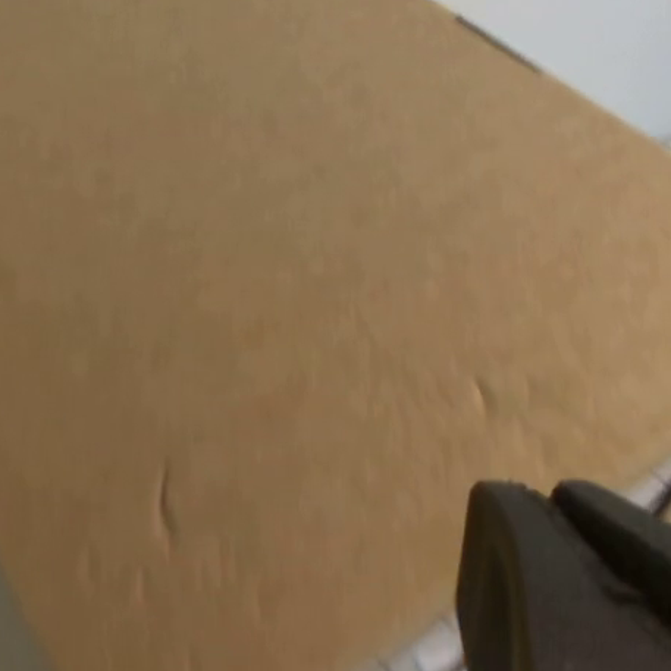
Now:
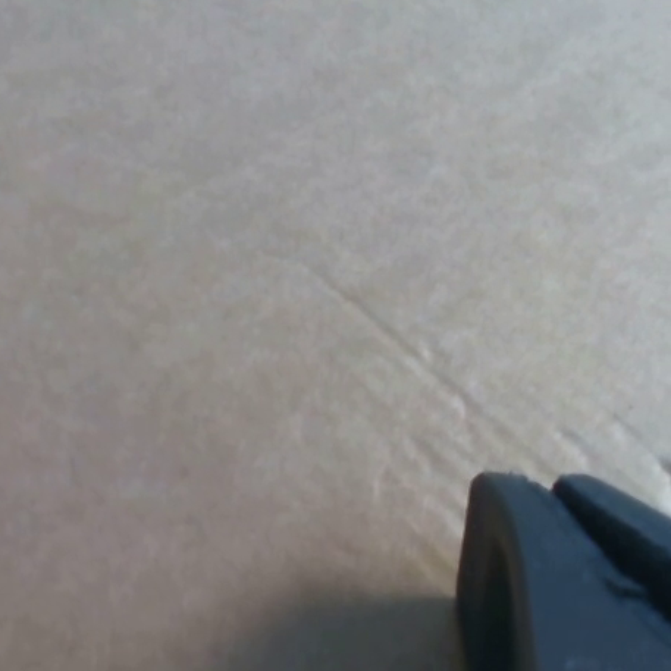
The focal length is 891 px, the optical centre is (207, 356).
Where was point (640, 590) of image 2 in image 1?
on the gripper
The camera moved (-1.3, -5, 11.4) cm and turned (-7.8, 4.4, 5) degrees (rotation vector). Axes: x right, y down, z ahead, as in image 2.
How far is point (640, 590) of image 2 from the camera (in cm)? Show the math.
Same point in image 1: it moves with the camera, so can't triangulate
Estimated depth ≈ 8.9 cm
